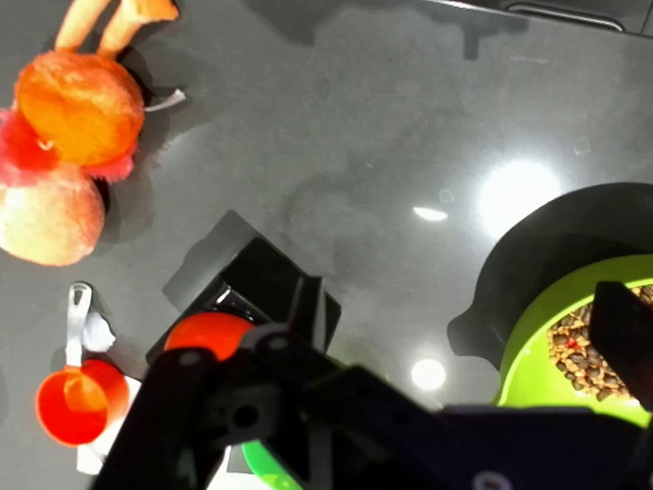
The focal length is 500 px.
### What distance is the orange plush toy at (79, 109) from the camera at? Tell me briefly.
34.3 centimeters.

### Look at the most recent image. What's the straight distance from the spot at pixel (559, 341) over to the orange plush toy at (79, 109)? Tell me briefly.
It's about 37.7 centimeters.

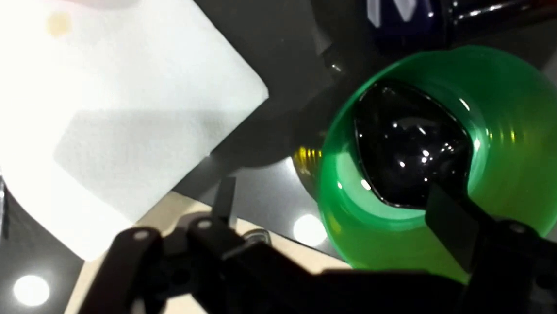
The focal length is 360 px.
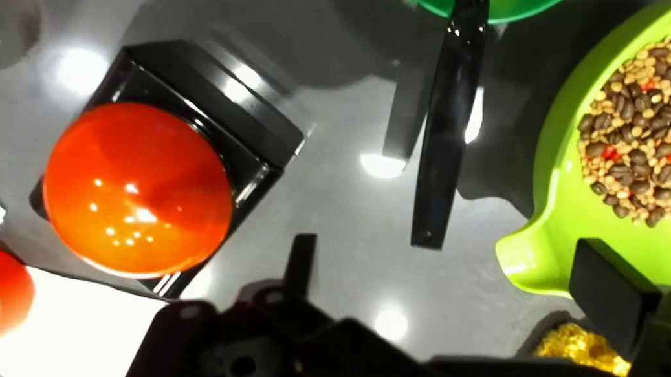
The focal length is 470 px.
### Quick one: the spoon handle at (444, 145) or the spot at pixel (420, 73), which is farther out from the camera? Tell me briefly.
The spot at pixel (420, 73) is the farther one.

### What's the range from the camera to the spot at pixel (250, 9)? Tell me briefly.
It's roughly 28.7 centimeters from the lens.

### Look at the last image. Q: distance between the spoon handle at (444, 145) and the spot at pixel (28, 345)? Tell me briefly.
About 37.3 centimeters.

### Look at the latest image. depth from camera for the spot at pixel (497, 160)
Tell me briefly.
About 29.8 centimeters.

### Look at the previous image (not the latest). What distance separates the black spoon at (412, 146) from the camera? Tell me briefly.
18.1 centimeters, roughly.

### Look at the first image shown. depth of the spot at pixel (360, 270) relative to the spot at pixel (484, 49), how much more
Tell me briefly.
Roughly 8.2 centimeters farther from the camera.

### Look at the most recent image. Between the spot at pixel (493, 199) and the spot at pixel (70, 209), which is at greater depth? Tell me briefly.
The spot at pixel (493, 199) is further away.

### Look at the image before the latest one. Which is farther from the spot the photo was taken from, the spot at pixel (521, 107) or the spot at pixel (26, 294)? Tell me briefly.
Farther: the spot at pixel (26, 294)

